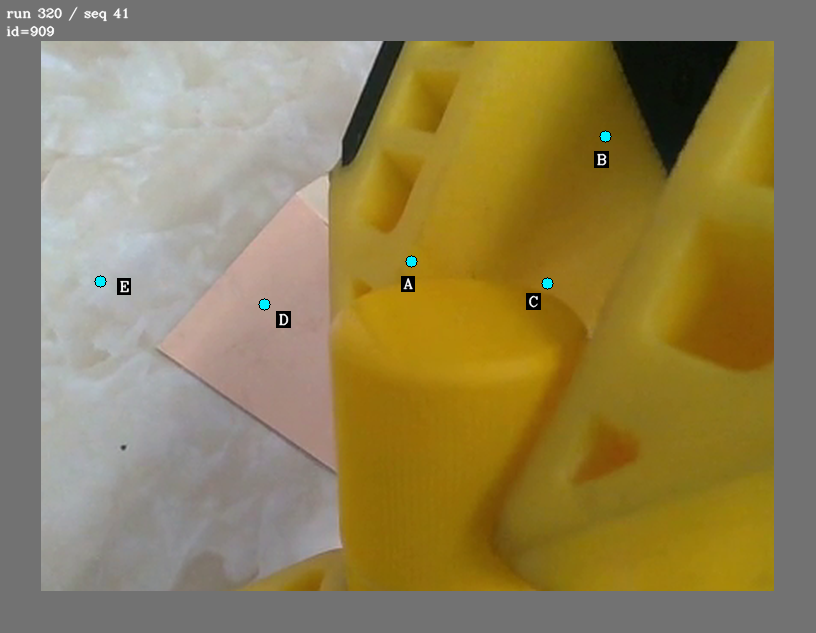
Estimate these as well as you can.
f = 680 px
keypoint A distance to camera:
3.0 in.
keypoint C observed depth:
3.6 in.
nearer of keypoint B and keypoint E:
Keypoint B.
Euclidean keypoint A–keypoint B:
1.3 in.
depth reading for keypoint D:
12.9 in.
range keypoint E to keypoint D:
2.8 in.
